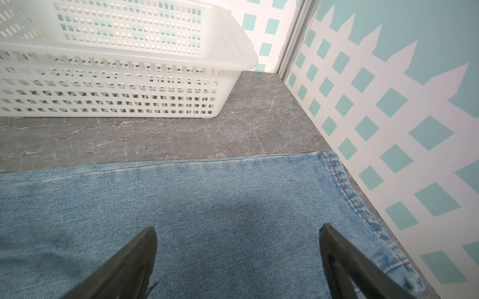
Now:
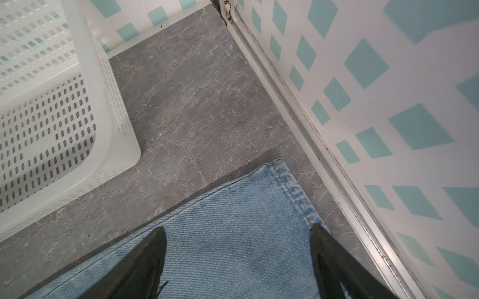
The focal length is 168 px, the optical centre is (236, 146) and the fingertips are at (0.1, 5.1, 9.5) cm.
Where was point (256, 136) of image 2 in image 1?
[305, 140]
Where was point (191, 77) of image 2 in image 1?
[260, 95]
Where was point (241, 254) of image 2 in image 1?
[297, 206]
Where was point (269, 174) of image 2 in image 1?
[322, 157]
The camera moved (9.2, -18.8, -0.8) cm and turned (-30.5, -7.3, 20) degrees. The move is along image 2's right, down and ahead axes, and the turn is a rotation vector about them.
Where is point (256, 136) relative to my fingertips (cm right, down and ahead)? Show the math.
Same point in image 1: (305, 140)
Lens distortion: small
With the camera's turn undone = (305, 140) rotated by (30.5, 7.3, -20) degrees = (325, -3)
Disparity in y = -3 − 136 = -139 px
Pixels from centre = -3 − 146 = -149 px
Depth = (focal length × move down − pixels from centre × move ahead) ÷ disparity = (168 × (-18.8) − (-149) × (-0.8)) ÷ (-139) = (-3158.4 − 119.2) ÷ (-139) = -3277.6 ÷ (-139) = 23.6 cm
Right of the camera = (x − centre x) × depth ÷ focal length = (256 − 236) × 23.6 ÷ 168 = 2.8 cm
Down from the camera = (y − centre y) × depth ÷ focal length = (136 − 146) × 23.6 ÷ 168 = -1.4 cm
Offset = (right, down, depth) − fingertips = (2.8, -1.4, 23.6) − (0.1, 5.1, 9.5) = (2.7, -6.5, 14.1) cm
Between the fingers? no
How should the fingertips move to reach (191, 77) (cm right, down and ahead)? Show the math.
Same point in image 1: (260, 95)
Lens distortion: small
With the camera's turn undone = (260, 95) rotated by (30.5, 7.3, -20) degrees = (249, -52)
Disparity in y = -52 − 77 = -129 px
Pixels from centre = -52 − 146 = -198 px
Depth = (focal length × move down − pixels from centre × move ahead) ÷ disparity = (168 × (-18.8) − (-198) × (-0.8)) ÷ (-129) = (-3158.4 − 158.4) ÷ (-129) = -3316.8 ÷ (-129) = 25.7 cm
Right of the camera ≈ -6.8 cm
Down from the camera ≈ -9.9 cm
Offset = (right, down, depth) − fingertips = (-6.8, -9.9, 25.7) − (0.1, 5.1, 9.5) = (-6.9, -15.0, 16.2) cm
Between the fingers? no
